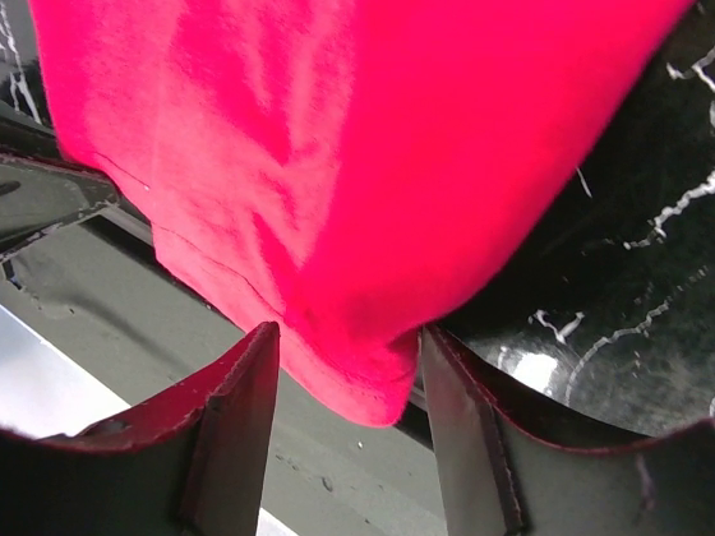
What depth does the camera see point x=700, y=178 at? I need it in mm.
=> 97 millimeters.
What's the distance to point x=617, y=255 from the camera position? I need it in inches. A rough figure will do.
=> About 4 inches from the camera.
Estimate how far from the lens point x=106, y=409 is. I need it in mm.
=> The camera is 322 millimeters from point x=106, y=409.
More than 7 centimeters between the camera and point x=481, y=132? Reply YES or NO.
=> YES
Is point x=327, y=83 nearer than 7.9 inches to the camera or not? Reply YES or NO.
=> YES
